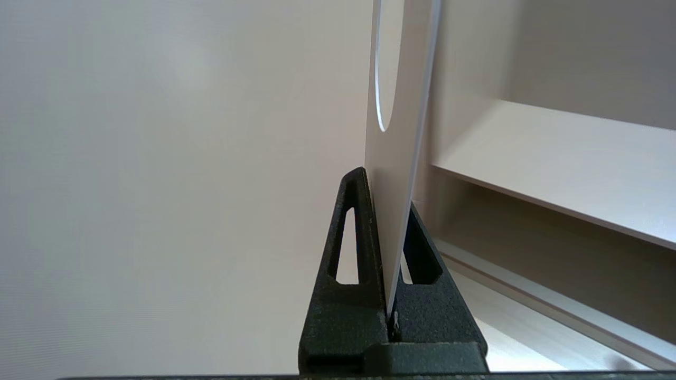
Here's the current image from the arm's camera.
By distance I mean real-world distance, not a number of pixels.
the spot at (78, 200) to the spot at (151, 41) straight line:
11.7 centimeters.
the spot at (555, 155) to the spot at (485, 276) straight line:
41.7 centimeters.
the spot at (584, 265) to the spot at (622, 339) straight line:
22.1 centimeters.
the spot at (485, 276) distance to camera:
107.5 centimeters.
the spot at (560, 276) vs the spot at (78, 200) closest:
The spot at (78, 200).
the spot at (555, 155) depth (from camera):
90.2 centimeters.
